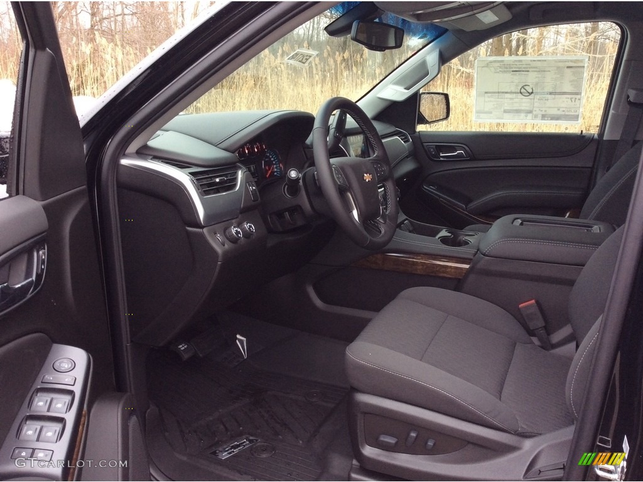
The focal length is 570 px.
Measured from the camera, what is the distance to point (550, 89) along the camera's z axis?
9.09 feet

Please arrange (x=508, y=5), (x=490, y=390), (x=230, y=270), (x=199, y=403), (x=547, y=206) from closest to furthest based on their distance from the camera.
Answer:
1. (x=490, y=390)
2. (x=230, y=270)
3. (x=199, y=403)
4. (x=508, y=5)
5. (x=547, y=206)

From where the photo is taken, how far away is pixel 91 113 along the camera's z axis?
4.50ft

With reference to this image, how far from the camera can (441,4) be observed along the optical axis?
7.32ft

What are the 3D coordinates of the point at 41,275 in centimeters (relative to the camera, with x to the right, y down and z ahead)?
(-55, 7, 112)

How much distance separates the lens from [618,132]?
2809 mm

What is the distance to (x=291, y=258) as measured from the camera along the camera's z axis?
2070mm

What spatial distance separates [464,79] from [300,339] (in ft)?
5.06

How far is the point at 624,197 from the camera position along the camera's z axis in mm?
2244

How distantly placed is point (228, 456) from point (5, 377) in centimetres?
87

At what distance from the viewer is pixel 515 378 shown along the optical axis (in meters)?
1.49

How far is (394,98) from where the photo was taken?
9.82ft

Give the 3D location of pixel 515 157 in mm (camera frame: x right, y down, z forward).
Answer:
(1037, -447, 3035)

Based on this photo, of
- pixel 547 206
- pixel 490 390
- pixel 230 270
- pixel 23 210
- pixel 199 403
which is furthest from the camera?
pixel 547 206

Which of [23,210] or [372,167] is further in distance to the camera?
[372,167]

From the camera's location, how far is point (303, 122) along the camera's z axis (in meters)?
2.01

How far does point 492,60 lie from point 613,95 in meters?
0.61

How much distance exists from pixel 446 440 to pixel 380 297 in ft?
2.98

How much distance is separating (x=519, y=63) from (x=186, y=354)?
2048 mm

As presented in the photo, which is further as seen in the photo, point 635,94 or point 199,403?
point 635,94

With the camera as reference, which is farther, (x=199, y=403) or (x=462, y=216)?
(x=462, y=216)

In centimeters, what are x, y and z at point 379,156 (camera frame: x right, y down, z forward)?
(21, -30, 204)

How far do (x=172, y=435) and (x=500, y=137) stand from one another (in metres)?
2.20
